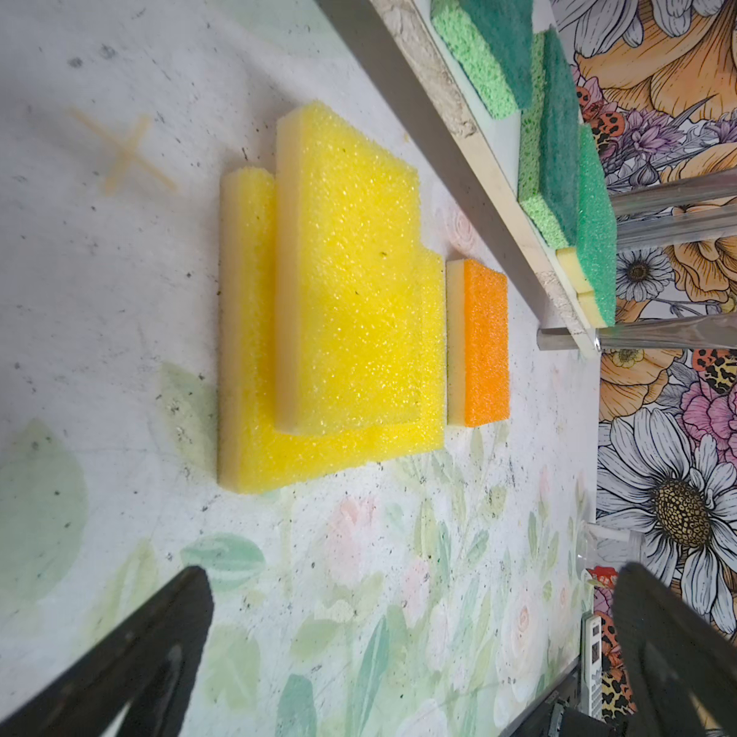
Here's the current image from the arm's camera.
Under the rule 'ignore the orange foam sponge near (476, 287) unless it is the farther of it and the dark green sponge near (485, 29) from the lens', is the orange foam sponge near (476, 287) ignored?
No.
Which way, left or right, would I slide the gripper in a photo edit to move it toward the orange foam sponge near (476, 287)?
Right.
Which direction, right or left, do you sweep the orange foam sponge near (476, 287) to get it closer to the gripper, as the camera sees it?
Left.
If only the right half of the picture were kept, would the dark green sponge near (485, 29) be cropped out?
No.
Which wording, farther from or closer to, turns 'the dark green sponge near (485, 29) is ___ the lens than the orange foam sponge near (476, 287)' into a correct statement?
Closer to.
